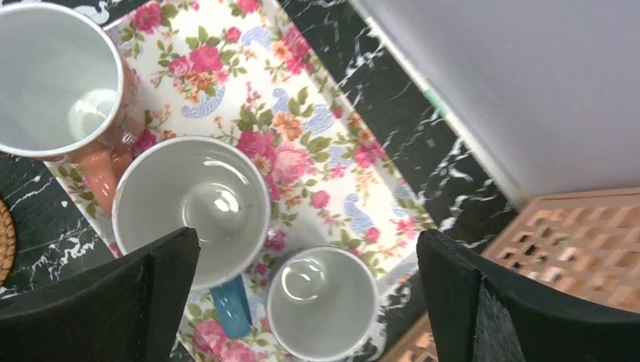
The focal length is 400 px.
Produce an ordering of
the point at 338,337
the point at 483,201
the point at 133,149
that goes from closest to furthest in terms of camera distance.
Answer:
the point at 338,337, the point at 133,149, the point at 483,201

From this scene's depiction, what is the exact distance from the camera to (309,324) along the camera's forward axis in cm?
27.0

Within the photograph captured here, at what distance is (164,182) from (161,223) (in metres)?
0.030

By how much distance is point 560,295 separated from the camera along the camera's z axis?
83 millimetres

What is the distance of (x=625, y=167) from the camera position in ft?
0.913

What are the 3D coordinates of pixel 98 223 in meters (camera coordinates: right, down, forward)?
(-0.161, 0.031, 0.286)

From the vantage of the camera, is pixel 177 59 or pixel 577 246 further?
pixel 177 59

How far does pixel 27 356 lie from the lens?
0.063 meters

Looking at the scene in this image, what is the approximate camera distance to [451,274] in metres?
0.110

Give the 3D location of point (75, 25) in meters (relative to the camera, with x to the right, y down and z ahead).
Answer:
(-0.133, -0.084, 0.216)

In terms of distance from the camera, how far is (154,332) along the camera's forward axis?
0.110m

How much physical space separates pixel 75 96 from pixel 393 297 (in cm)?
29.3

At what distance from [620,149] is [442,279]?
23.8 cm

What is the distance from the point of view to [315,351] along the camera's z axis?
23.4 cm

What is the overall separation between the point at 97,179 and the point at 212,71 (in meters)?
0.138

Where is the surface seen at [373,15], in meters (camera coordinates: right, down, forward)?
(0.048, -0.149, 0.356)

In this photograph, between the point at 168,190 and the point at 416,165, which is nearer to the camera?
the point at 168,190

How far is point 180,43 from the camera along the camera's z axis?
0.320 meters

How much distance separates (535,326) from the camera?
0.067m

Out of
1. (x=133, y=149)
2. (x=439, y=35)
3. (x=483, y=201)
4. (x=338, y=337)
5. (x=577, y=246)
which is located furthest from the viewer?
(x=483, y=201)

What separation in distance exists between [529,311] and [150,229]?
21.3 cm

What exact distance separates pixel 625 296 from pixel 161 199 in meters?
0.277

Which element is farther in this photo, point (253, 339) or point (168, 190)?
point (253, 339)
